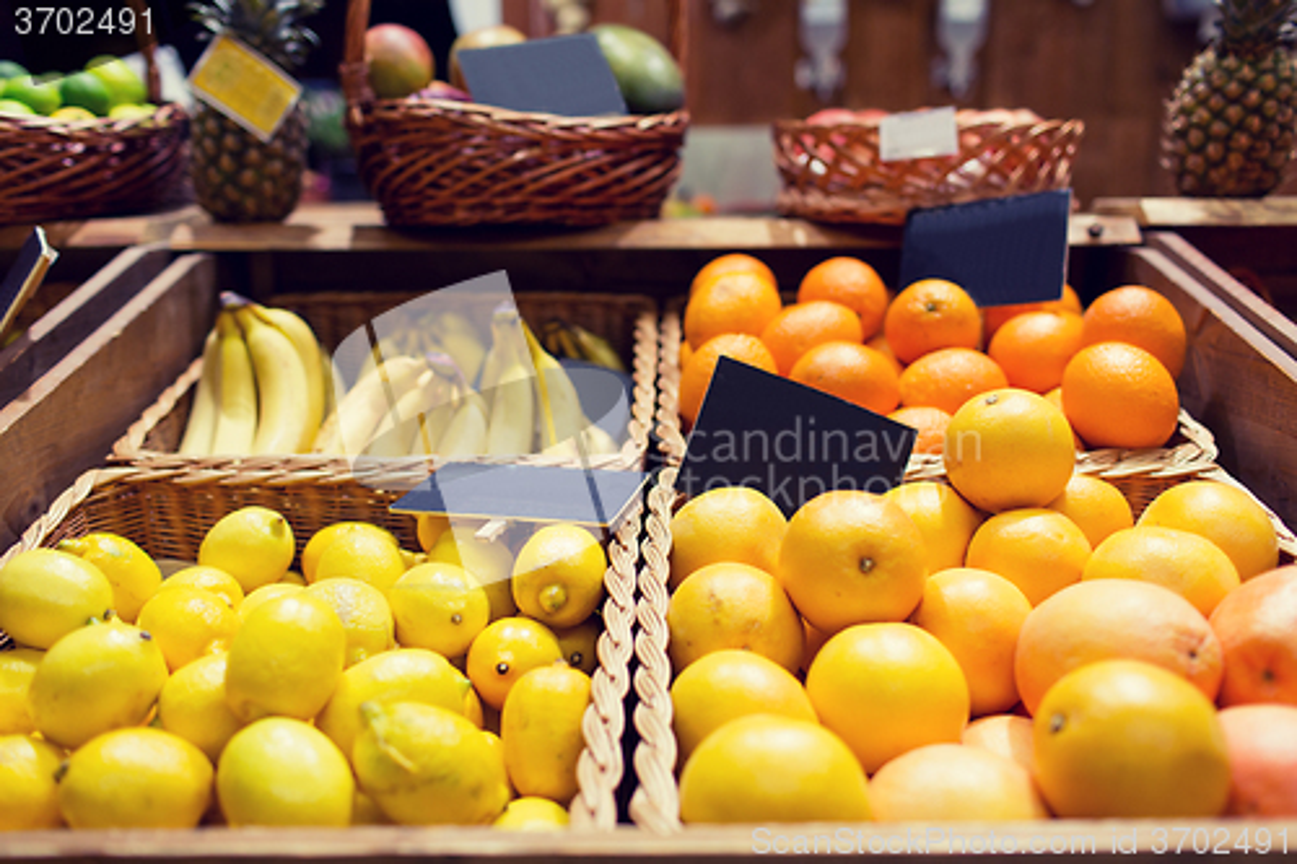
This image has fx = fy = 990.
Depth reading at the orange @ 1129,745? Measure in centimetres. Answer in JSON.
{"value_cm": 41.5}

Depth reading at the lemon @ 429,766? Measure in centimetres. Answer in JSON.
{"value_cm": 45.0}

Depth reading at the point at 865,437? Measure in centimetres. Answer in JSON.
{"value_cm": 64.1}

